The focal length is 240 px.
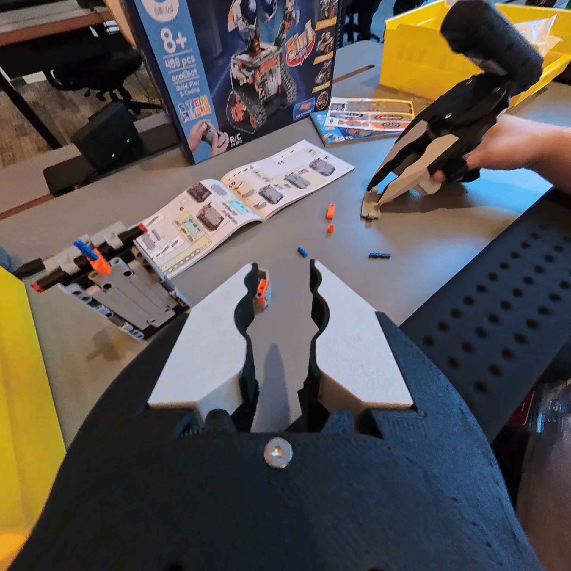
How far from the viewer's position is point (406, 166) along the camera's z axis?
0.335 m

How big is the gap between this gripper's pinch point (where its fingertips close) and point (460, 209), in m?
0.310

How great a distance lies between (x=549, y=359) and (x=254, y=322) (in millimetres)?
261

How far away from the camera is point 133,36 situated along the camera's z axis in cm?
30.8

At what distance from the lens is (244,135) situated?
44.2 centimetres

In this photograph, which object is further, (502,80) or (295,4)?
(295,4)

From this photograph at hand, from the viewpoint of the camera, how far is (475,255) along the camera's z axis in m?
0.285

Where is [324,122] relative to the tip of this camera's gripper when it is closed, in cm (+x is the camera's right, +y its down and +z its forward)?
(7.8, -30.6, 31.7)

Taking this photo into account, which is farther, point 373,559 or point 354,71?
point 354,71

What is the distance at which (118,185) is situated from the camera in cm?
40.7

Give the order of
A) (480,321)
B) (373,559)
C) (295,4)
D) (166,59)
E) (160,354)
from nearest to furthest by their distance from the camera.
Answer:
(373,559) → (160,354) → (480,321) → (166,59) → (295,4)

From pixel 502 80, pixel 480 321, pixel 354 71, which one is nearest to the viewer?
pixel 480 321

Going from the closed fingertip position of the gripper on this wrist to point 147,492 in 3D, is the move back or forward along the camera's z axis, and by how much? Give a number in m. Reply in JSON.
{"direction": "back", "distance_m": 0.108}

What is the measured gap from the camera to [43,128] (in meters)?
1.371

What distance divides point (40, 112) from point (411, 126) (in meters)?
3.662

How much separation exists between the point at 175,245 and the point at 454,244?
0.355 m

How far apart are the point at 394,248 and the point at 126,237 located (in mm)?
281

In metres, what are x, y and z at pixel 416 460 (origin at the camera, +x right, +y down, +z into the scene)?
(0.028, 0.038, 0.052)

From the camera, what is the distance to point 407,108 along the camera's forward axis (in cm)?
48.6

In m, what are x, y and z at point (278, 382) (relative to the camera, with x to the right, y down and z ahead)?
(-0.006, 0.090, 0.222)

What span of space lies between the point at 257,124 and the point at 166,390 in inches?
19.63

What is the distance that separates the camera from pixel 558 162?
0.898 feet

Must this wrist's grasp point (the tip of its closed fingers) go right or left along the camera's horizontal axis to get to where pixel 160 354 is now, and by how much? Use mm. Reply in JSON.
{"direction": "left", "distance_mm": 40}

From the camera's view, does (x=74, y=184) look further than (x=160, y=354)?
Yes

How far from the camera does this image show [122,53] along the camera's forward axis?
1629 millimetres

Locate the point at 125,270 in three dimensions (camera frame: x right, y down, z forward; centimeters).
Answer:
(-12.0, -1.1, 18.0)

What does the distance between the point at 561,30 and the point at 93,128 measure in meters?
0.861
